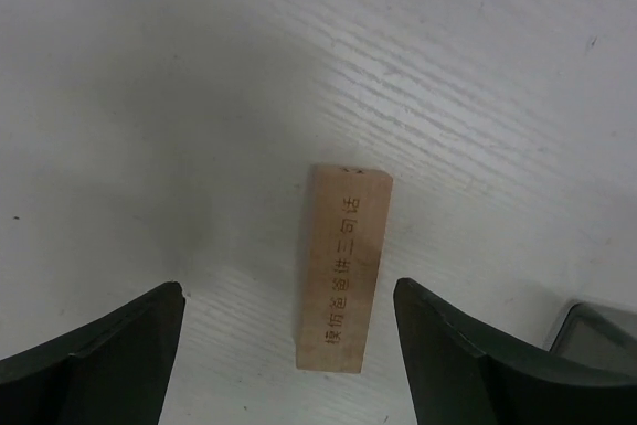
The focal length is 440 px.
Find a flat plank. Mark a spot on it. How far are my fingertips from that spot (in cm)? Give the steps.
Where the fingertips would meet: at (288, 289), depth ≈ 14.9 cm
Flat plank: at (346, 268), depth ≈ 15.1 cm
Ahead = object depth - fingertip depth = 15.1 - 14.9 = 0.2 cm
Right of the fingertips ≈ 2.0 cm
Down from the fingertips ≈ -0.7 cm
Total distance = sqrt(ahead^2 + right^2 + down^2) = sqrt(0.2^2 + 2.0^2 + (-0.7)^2) = 2.1 cm
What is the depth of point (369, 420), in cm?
18.9
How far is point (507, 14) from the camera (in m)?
0.140
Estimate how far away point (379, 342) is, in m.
0.177
